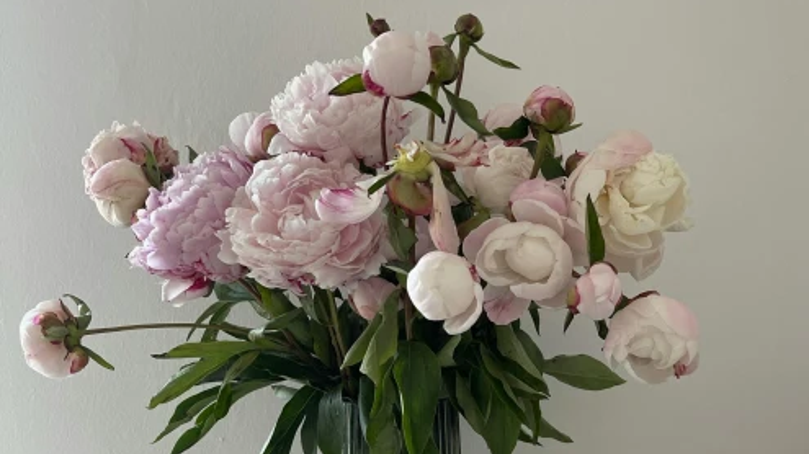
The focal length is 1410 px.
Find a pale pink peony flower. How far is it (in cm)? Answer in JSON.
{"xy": [303, 224], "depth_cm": 89.7}
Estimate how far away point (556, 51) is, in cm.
123.3
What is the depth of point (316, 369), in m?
1.053
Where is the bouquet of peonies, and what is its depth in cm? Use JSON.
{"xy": [389, 260], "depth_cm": 96.8}
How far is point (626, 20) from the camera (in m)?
1.229
